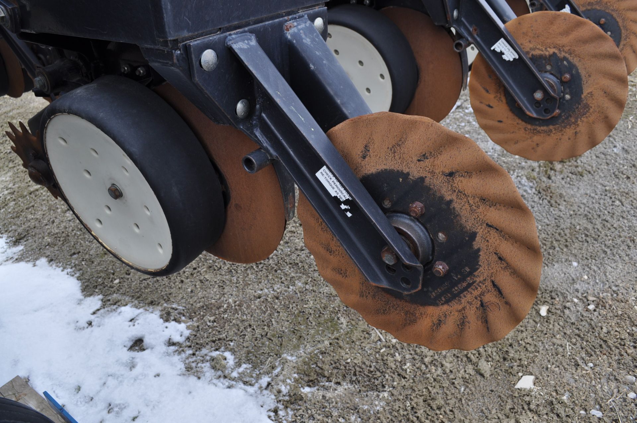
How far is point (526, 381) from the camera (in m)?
1.253
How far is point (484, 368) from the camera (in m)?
1.291
